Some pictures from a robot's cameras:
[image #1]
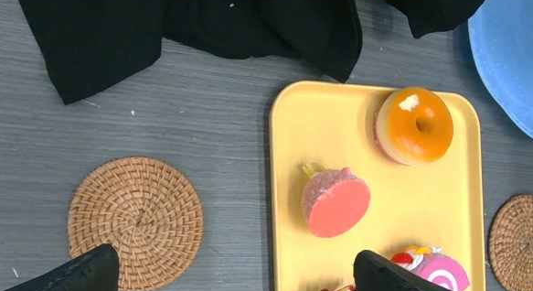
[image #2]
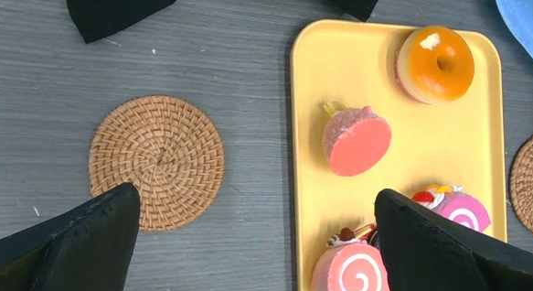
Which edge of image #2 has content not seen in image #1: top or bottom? bottom
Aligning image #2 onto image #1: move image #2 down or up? down
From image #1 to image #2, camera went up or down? down
